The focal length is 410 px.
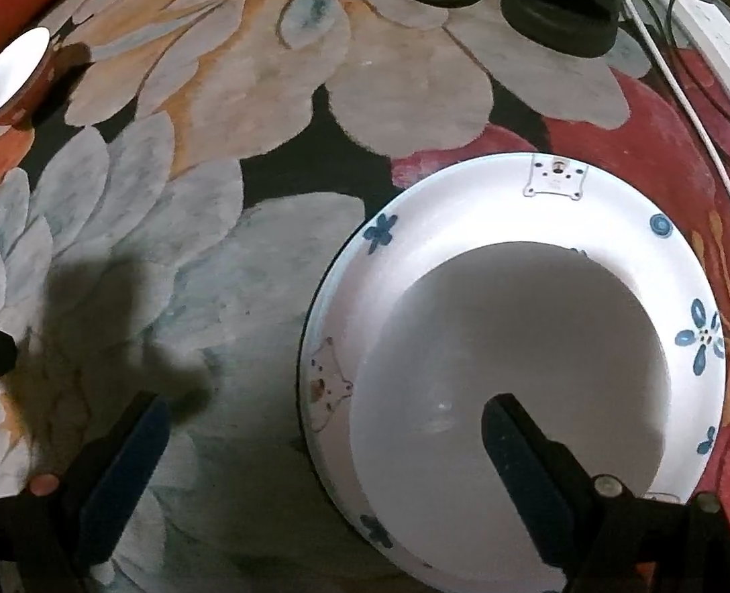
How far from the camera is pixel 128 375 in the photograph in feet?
0.69

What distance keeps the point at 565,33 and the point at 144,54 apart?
329mm

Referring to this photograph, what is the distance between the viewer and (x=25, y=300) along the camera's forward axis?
0.732ft

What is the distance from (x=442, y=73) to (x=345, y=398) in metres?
0.21

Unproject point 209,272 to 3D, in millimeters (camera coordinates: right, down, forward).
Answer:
(-86, -13, 219)

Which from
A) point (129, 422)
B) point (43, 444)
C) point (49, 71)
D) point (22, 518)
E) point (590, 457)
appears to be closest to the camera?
point (22, 518)

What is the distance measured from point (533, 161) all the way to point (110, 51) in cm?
35.4

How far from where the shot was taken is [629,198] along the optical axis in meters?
0.16

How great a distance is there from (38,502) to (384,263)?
14.7 cm

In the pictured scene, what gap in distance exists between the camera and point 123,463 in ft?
0.24

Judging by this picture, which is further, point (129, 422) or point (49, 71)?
point (49, 71)

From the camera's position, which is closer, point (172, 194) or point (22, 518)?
point (22, 518)

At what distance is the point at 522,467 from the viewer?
0.294ft

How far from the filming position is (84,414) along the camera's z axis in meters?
0.20

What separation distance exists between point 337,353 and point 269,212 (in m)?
0.10

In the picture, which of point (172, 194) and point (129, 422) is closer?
point (129, 422)

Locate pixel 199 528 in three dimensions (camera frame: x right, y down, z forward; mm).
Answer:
(-87, 129, 187)

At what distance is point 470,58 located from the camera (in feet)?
0.80

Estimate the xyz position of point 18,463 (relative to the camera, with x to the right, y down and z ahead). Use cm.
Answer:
(-24.0, 12.2, 19.6)

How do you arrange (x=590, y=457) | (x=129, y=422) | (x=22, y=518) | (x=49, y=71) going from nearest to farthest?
1. (x=22, y=518)
2. (x=129, y=422)
3. (x=590, y=457)
4. (x=49, y=71)

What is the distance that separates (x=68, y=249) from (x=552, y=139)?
0.33 m

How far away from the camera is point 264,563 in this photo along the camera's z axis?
0.595 ft

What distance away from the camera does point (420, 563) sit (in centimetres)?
13.4
